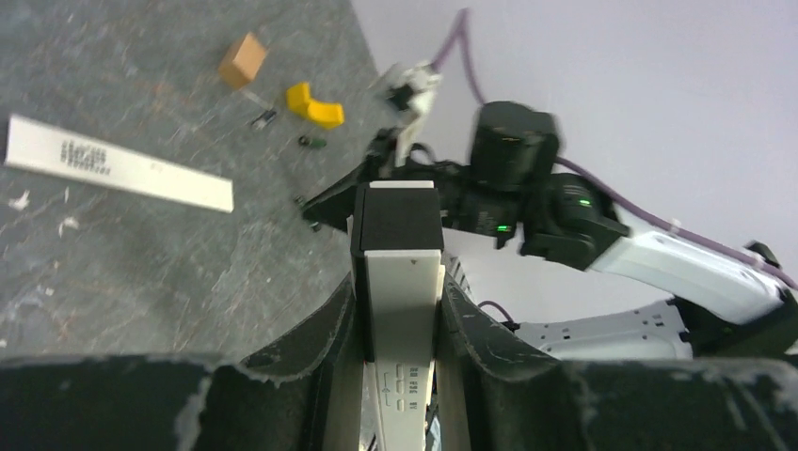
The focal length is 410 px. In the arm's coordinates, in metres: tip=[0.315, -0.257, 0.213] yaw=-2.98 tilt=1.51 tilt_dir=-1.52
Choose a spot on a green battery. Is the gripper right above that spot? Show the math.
Green battery: at (314, 143)
Going straight down, the gripper lands at: (95, 353)
Gap right in the image ≈ 0.137 m
Gap up in the image ≈ 0.277 m
Image right, in the arm's axes = (cos(yaw), sin(yaw)) = (cos(-2.98), sin(-2.98)) = (-0.987, -0.161)
Image up, in the arm's axes = (-sin(yaw), cos(yaw)) = (0.161, -0.987)
Move = gap right · image right + gap up · image up = 0.137 · (-0.987, -0.161) + 0.277 · (0.161, -0.987) = (-0.091, -0.295) m
New position = tip + move = (0.315, -0.257) + (-0.091, -0.295) = (0.224, -0.552) m
Distance to move = √((-0.091)² + (-0.295)²) = 0.309 m
Lined up (within 0.02 m)? 0.309 ≥ 0.02, so no
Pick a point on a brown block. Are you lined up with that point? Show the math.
Brown block: at (245, 56)
Going straight down, the gripper lands at: (95, 353)
Gap right in the image ≈ 0.013 m
Gap up in the image ≈ 0.275 m
Image right, in the arm's axes = (cos(yaw), sin(yaw)) = (cos(-2.98), sin(-2.98)) = (-0.987, -0.161)
Image up, in the arm's axes = (-sin(yaw), cos(yaw)) = (0.161, -0.987)
Move = gap right · image right + gap up · image up = 0.013 · (-0.987, -0.161) + 0.275 · (0.161, -0.987) = (0.031, -0.274) m
New position = tip + move = (0.315, -0.257) + (0.031, -0.274) = (0.346, -0.531) m
Distance to move = √(0.031² + (-0.274)²) = 0.276 m
Lined up (within 0.02 m)? 0.276 ≥ 0.02, so no
